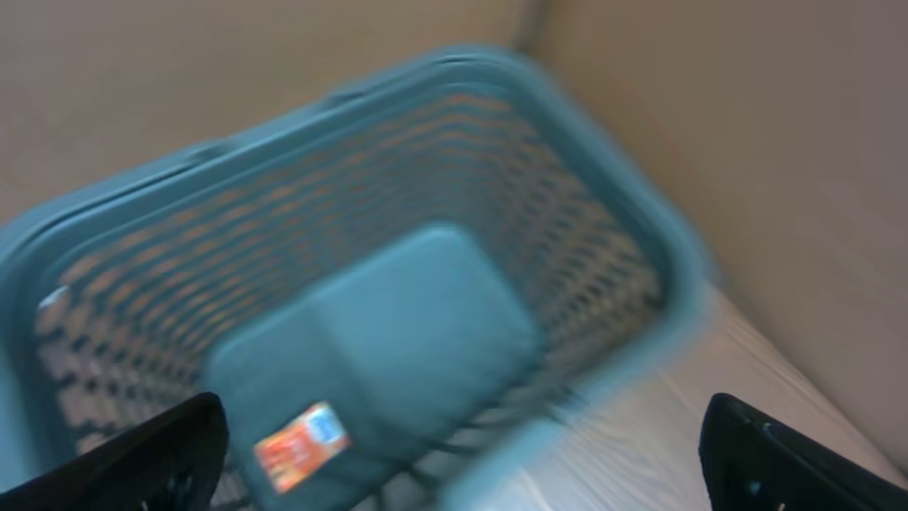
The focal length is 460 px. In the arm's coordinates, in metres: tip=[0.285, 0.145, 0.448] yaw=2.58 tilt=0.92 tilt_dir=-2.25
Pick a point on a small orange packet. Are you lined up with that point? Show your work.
Small orange packet: pixel (298, 449)
Spot straight below the gripper: (390, 468)
Gap right in the image ≈ -0.097 m
Gap up in the image ≈ 0.017 m
Image right, in the arm's axes = (cos(yaw), sin(yaw)) = (cos(2.58), sin(2.58)) = (-0.846, 0.533)
Image up, in the arm's axes = (-sin(yaw), cos(yaw)) = (-0.533, -0.846)
Move = gap right × image right + gap up × image up = -0.097 × (-0.846, 0.533) + 0.017 × (-0.533, -0.846) = (0.073, -0.066) m
Target = tip + move = (0.285, 0.145) + (0.073, -0.066) = (0.358, 0.079) m
Length of the move = √(0.073² + (-0.066)²) = 0.098 m
Lined up (within 0.02 m)? 0.098 ≥ 0.02, so no
